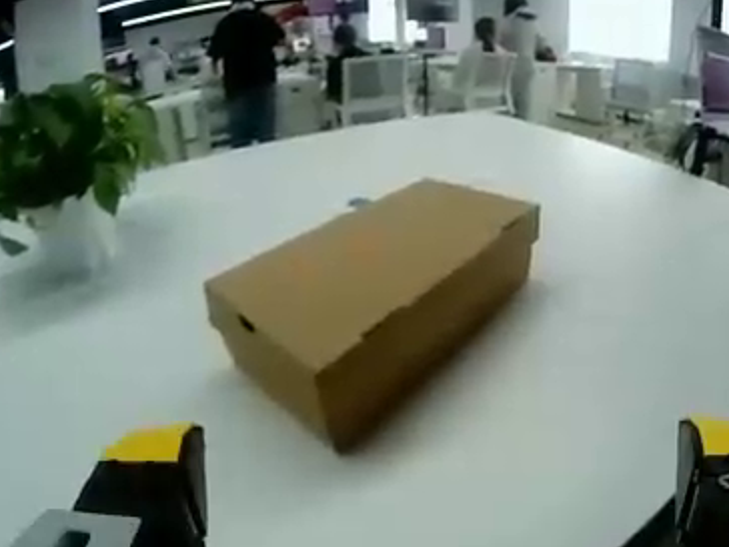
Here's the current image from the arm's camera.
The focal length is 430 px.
which nearer the brown shoe box at (371, 297) or the spot at (133, 77) - the brown shoe box at (371, 297)
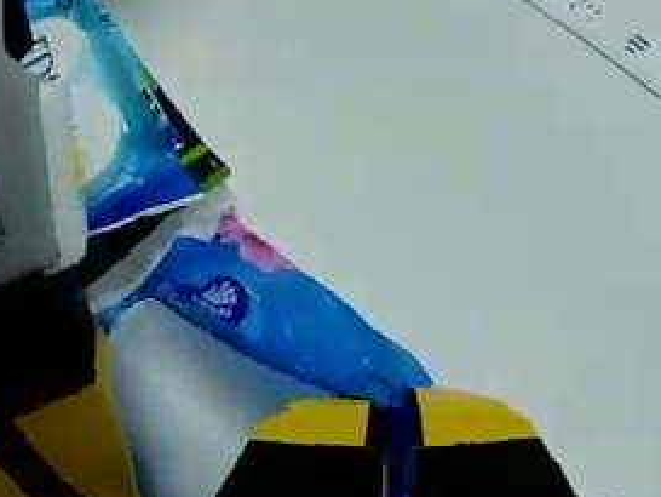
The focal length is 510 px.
which nearer the blue EDI wipes pack at (93, 117) or the spot at (497, 420) - the spot at (497, 420)
